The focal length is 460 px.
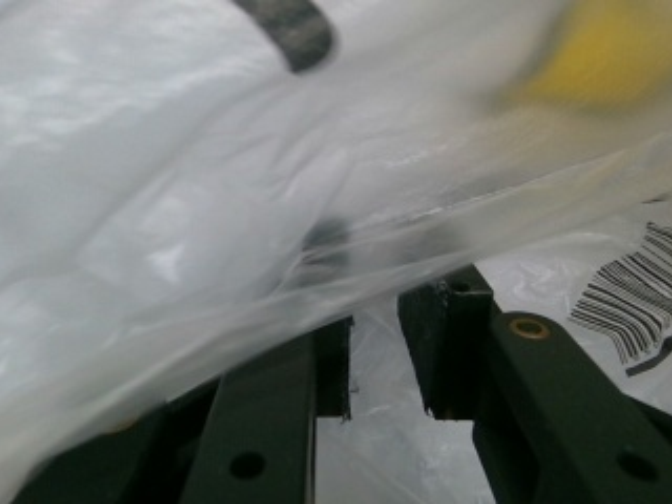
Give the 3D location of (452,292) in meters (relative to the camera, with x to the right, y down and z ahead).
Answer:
(0.018, 0.006, 0.072)

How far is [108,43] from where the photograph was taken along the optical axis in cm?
11.8

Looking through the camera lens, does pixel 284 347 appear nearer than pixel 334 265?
Yes

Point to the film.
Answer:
(200,211)

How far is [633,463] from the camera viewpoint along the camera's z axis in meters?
0.047

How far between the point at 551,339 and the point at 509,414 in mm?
13

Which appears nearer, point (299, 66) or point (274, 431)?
point (274, 431)

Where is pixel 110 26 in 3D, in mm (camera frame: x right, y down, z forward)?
(-60, -60, 119)

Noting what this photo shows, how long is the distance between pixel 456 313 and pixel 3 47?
12.6cm

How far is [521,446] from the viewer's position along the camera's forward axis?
0.199ft

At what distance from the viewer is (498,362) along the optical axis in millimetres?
65

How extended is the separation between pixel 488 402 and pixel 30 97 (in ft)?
0.408

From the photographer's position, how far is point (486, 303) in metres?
0.072

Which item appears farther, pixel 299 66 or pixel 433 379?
pixel 299 66

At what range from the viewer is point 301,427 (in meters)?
0.053

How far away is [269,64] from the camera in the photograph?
12.1 centimetres

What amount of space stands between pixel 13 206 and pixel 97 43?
0.048 meters

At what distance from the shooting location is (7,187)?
0.350ft

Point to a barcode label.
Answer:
(662, 286)
